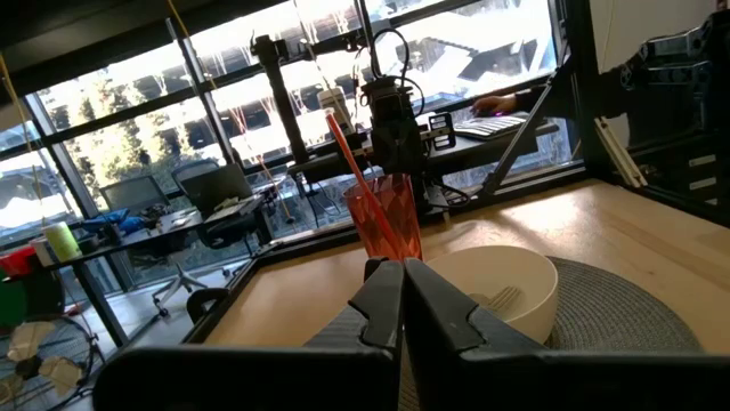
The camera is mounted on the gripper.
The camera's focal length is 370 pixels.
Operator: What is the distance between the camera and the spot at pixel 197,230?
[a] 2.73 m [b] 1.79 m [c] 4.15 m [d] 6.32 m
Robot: a
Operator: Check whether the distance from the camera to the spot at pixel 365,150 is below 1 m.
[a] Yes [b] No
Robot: a
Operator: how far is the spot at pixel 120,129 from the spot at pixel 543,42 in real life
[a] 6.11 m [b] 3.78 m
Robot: b
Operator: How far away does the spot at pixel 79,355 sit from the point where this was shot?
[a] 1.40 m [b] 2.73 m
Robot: b
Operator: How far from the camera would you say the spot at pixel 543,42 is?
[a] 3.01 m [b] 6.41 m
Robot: a
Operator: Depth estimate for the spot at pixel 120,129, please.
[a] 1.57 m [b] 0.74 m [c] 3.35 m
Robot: c
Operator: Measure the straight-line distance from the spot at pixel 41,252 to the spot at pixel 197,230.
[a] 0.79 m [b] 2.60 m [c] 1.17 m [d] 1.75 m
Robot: c
